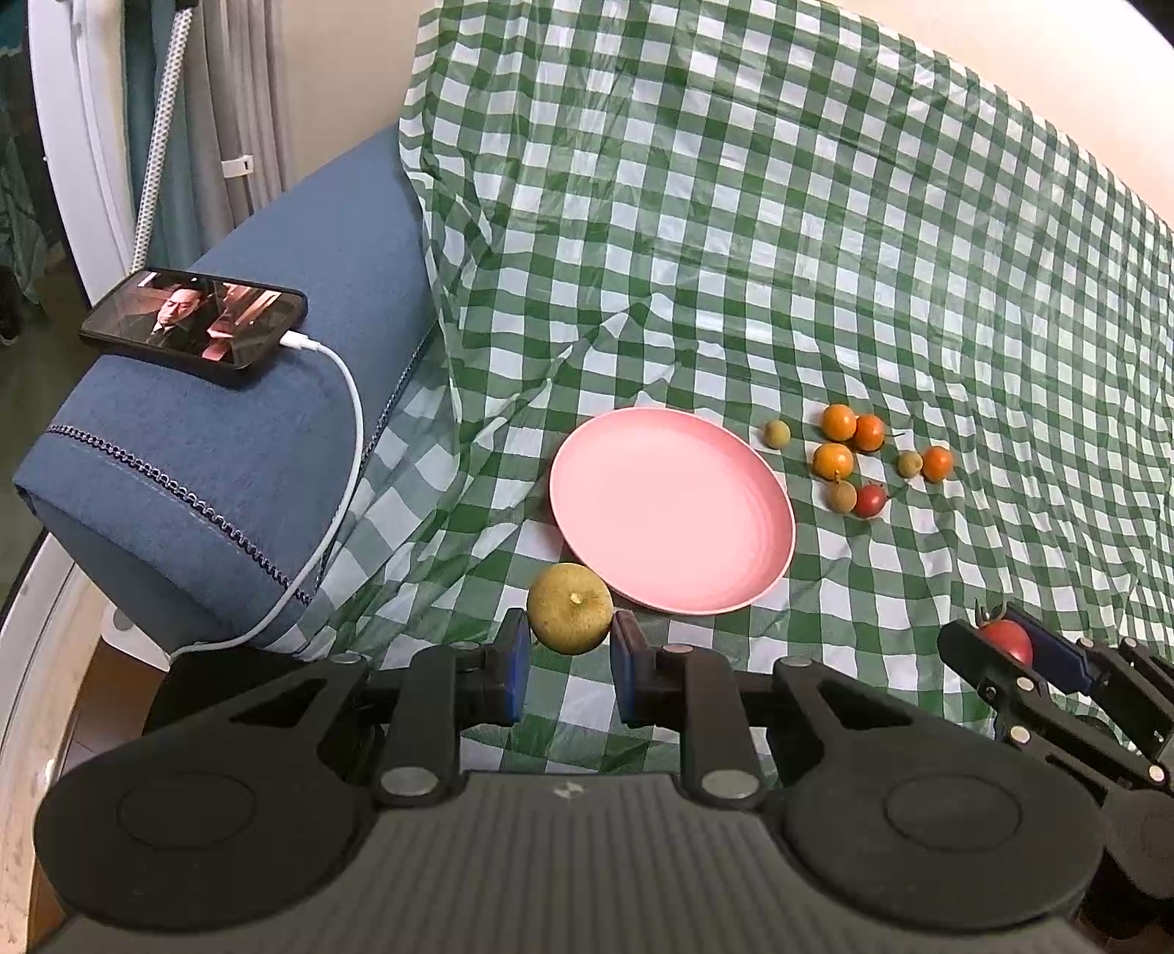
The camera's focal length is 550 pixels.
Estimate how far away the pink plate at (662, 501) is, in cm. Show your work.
Real span: about 19.4 cm
Edges: (578, 428), (765, 592)
Apparent span = sqrt((765 - 578)^2 + (592 - 428)^2) = 249 px
Distance = focal length * real span / apparent span = 550 * 19.4 / 249 = 42.9 cm
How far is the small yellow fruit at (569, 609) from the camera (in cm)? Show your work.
Real span: about 2.4 cm
Edges: (538, 578), (601, 641)
Apparent span = sqrt((601 - 538)^2 + (641 - 578)^2) = 89 px
Distance = focal length * real span / apparent span = 550 * 2.4 / 89 = 14.8 cm
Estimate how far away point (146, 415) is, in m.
0.219
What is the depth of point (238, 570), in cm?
22.9
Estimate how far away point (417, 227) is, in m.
0.416
